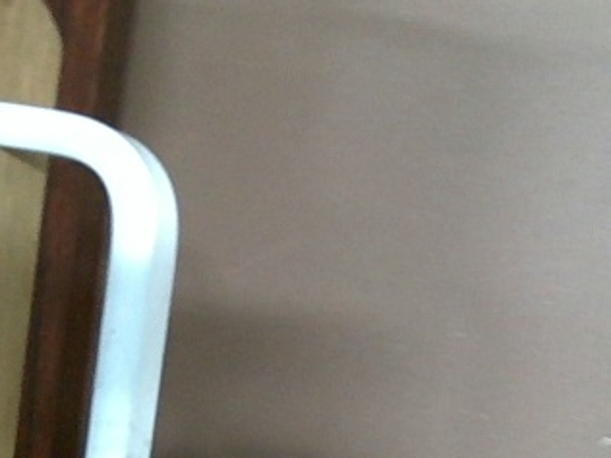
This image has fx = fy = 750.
Q1. Compute the depth of pixel (432, 366) in camera coordinates.
A1. roughly 26.4 centimeters

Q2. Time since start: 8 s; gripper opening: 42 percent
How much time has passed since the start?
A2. 8 seconds

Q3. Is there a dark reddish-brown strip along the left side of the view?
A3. Yes, there is.

Q4. Which has the lower depth value, pixel (142, 288) or pixel (362, 298)?
A4. pixel (142, 288)

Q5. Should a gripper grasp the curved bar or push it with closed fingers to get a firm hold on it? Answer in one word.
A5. Grasp

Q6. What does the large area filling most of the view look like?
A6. It is a plain, flat, greyish-brown surface.

Q7. The white U-shaped bar handle at pixel (120, 416) and pixel (184, 263): how much farther off is the second one?
A7. roughly 16.1 centimeters

